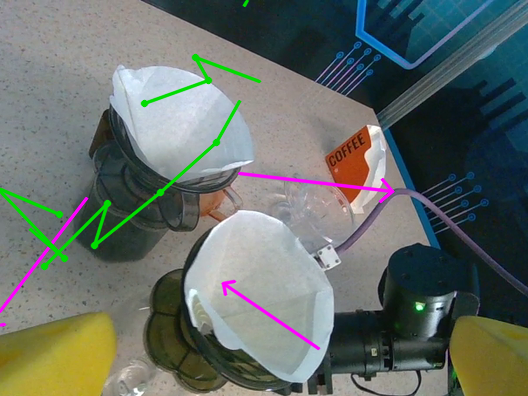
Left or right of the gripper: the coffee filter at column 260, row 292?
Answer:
left
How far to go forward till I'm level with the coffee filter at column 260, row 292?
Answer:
11.7 cm
